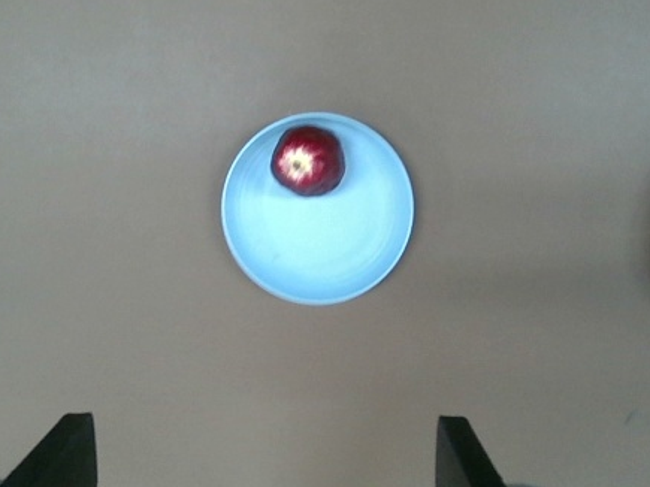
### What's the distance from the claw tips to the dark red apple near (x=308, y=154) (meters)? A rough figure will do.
0.39

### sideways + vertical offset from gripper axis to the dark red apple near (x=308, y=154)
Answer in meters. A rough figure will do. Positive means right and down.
(0.02, -0.10)

